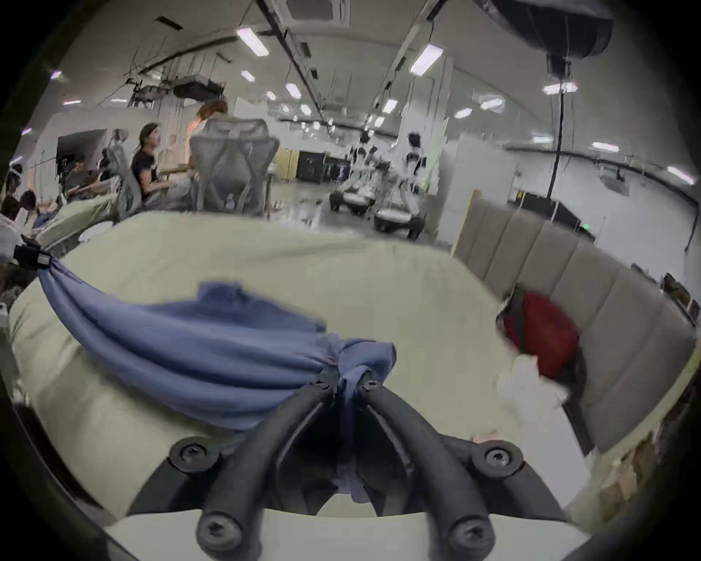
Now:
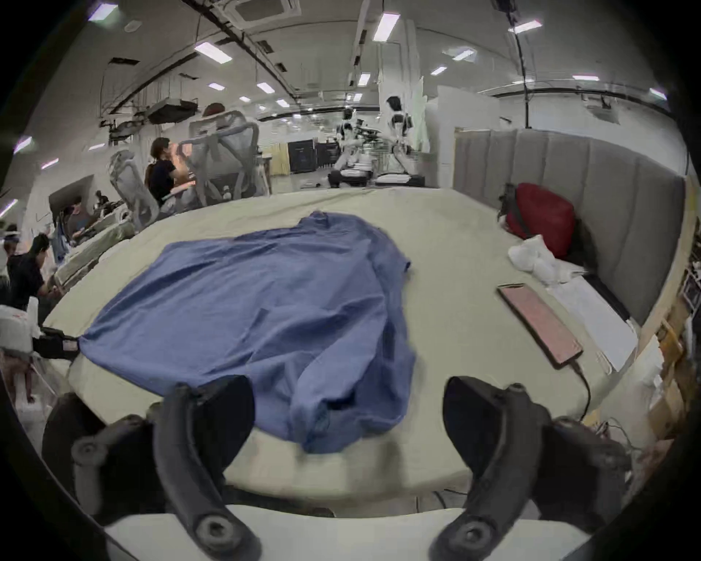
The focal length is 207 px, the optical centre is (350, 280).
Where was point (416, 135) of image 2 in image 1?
[427, 175]
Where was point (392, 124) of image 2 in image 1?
[406, 161]
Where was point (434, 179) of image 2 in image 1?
[435, 222]
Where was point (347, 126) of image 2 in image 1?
[361, 151]
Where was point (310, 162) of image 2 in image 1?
[316, 174]
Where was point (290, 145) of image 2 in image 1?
[302, 153]
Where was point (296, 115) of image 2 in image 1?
[315, 124]
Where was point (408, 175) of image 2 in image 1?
[409, 214]
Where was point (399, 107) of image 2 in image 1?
[417, 144]
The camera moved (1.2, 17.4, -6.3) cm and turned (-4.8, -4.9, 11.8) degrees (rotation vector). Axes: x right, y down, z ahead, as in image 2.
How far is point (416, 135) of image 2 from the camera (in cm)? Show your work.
In image 1: (427, 175)
Lens distortion: too large to triangulate
Depth ≈ 276.2 cm
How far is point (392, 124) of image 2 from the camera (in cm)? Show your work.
In image 1: (406, 161)
Lens distortion: too large to triangulate
Depth ≈ 222.6 cm
